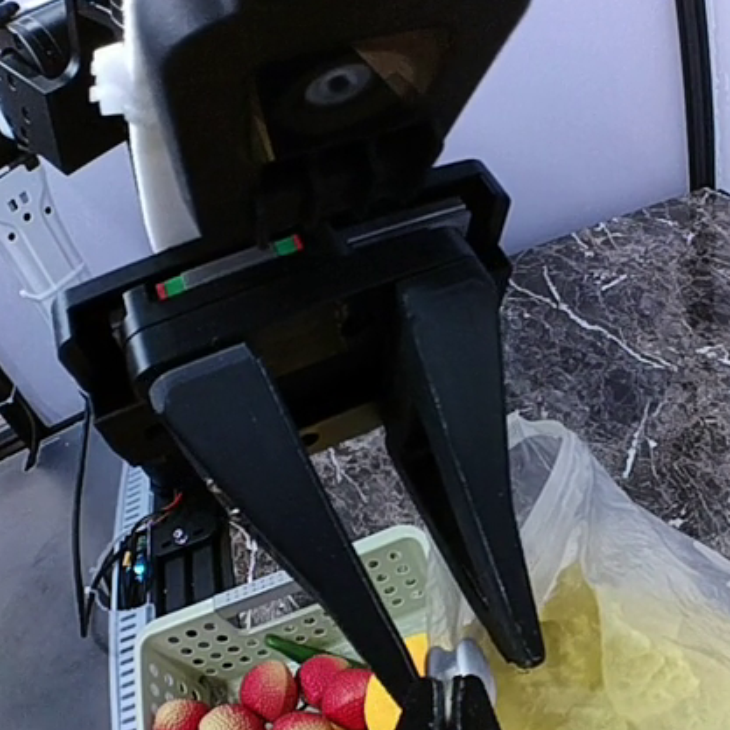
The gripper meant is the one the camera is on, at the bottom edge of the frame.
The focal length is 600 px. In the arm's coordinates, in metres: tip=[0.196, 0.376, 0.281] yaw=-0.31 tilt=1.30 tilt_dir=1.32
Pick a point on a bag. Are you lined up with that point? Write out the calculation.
Bag: at (685, 694)
Spot straight below the gripper: below the image
Gap right in the image ≈ 0.046 m
Gap up in the image ≈ 0.006 m
Image right, in the arm's axes = (cos(yaw), sin(yaw)) = (cos(-0.31), sin(-0.31)) = (0.952, -0.305)
Image up, in the arm's axes = (-sin(yaw), cos(yaw)) = (0.305, 0.952)
Move = gap right · image right + gap up · image up = 0.046 · (0.952, -0.305) + 0.006 · (0.305, 0.952) = (0.046, -0.008) m
New position = tip + move = (0.196, 0.376) + (0.046, -0.008) = (0.242, 0.368) m
Length of the move = √(0.046² + (-0.008)²) = 0.047 m
Lined up (within 0.02 m)? 0.047 ≥ 0.02, so no
